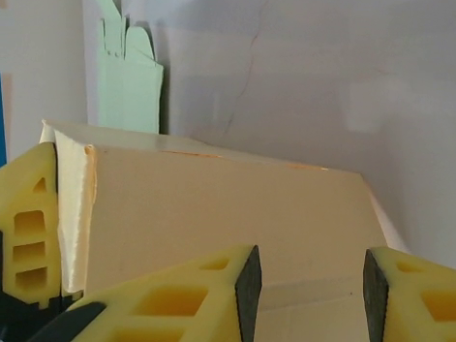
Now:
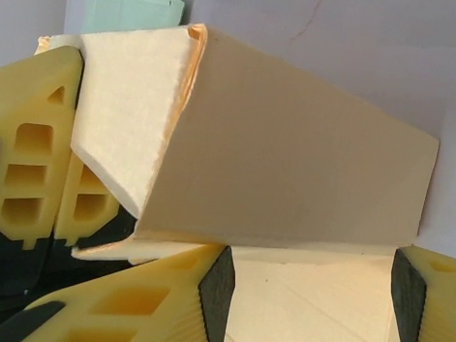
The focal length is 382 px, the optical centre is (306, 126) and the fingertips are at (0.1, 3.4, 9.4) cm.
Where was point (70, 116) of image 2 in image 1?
[54, 199]
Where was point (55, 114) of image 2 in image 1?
[42, 200]
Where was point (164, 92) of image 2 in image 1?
[77, 196]
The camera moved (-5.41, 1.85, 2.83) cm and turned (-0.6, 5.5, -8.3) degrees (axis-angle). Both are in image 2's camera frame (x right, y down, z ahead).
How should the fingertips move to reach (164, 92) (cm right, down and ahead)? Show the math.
Same point in image 1: (77, 196)
Lens distortion: small
Corrected for the turn = (77, 196) rotated by (0.6, -5.5, 8.3) degrees = (16, 158)
Shift in x = 16 - 164 = -148 px
Pixels from centre = 16 - 306 = -290 px
Depth = (focal length * move right - pixels from centre * move ahead) / shift = (382 * (-5.41) - (-290) * 2.83) / (-148) = (-2066.62 - (-820.7)) / (-148) = -1245.92 / (-148) = 8.4 cm
Right of the camera = (x - centre x) * depth / focal length = (164 - 306) * 8.4 / 382 = -3.1 cm
Down from the camera = (y - centre y) * depth / focal length = (92 - 126) * 8.4 / 382 = -0.7 cm
Offset = (right, down, depth) - fingertips = (-3.1, -0.7, 8.4) - (0.1, 3.4, 9.4) = (-3.2, -4.1, -1.0) cm
Would the fingertips close on that exact spot? no
